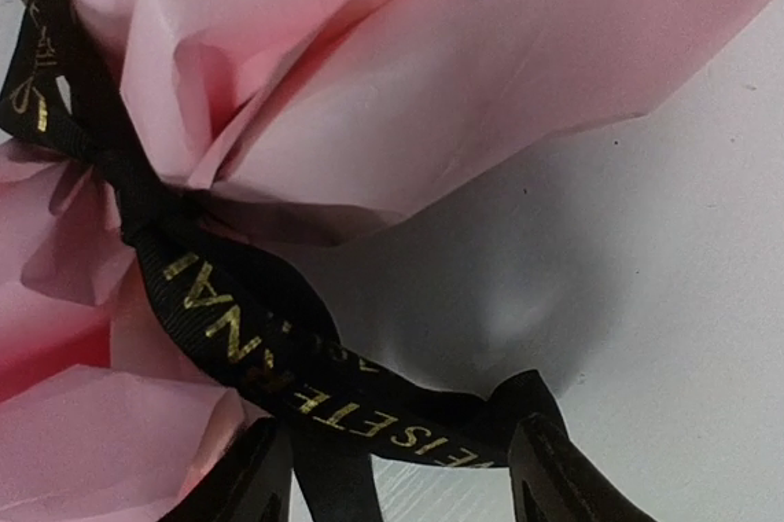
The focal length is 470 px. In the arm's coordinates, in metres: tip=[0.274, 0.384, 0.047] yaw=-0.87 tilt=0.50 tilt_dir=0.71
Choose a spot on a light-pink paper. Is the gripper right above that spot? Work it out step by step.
Light-pink paper: pixel (313, 65)
Where the gripper would land: (409, 418)
Error right in the image ≈ -0.016 m
Error up in the image ≈ 0.074 m
Image right, in the arm's axes = (cos(yaw), sin(yaw)) = (cos(-0.87), sin(-0.87)) = (0.645, -0.764)
Image up, in the arm's axes = (-sin(yaw), cos(yaw)) = (0.764, 0.645)
Move = error right · image right + error up · image up = -0.016 · (0.645, -0.764) + 0.074 · (0.764, 0.645) = (0.046, 0.060) m
Target = tip + move = (0.274, 0.384) + (0.046, 0.060) = (0.320, 0.444) m
Distance to move = √(0.046² + 0.060²) = 0.076 m
Lined up (within 0.02 m)? 0.076 ≥ 0.02, so no
